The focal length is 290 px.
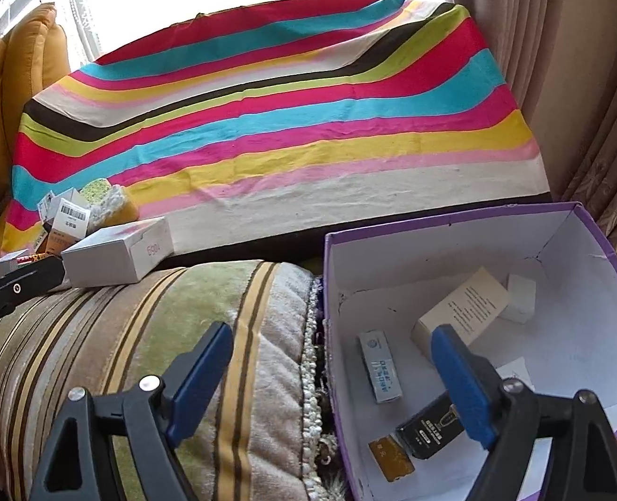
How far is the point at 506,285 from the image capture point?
268 mm

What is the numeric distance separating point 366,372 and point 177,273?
19.3cm

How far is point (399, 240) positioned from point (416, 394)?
0.151m

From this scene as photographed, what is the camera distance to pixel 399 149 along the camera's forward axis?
11.65 inches

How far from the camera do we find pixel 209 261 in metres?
0.241

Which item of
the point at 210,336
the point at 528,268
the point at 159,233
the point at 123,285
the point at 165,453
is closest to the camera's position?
the point at 165,453

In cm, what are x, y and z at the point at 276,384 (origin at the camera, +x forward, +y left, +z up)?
(13.4, 1.7, -6.8)

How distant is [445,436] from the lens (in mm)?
187

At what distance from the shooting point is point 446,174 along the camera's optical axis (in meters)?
0.267

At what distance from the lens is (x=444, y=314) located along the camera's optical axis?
239mm

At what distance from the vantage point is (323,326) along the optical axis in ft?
0.602

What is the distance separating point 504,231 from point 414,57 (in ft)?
1.074

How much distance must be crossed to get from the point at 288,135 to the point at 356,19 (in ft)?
1.463

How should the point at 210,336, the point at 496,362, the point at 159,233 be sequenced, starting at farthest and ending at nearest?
the point at 496,362, the point at 159,233, the point at 210,336

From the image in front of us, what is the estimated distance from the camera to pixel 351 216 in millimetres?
246

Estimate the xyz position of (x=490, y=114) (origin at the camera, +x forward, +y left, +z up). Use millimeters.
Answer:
(308, -246, 188)

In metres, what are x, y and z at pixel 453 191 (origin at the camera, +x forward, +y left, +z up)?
(0.252, -0.140, 0.058)

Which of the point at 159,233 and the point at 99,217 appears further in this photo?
the point at 99,217

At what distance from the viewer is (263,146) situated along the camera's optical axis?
1.058 ft

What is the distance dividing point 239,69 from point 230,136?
313mm

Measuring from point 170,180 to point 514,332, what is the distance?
1.440 ft

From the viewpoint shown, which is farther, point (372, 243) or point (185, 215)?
point (185, 215)

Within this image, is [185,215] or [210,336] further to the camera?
[185,215]
